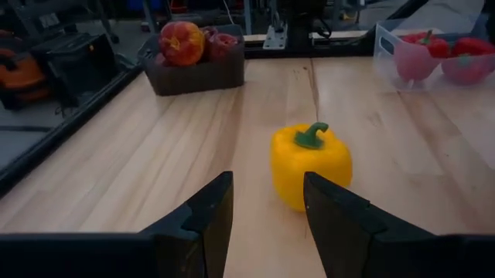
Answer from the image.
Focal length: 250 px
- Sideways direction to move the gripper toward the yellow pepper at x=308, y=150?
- right
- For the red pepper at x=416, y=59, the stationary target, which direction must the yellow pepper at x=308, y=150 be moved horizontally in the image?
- right
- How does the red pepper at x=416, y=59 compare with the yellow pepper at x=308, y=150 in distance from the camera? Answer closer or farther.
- farther
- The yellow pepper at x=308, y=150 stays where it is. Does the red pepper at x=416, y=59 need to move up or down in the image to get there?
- down
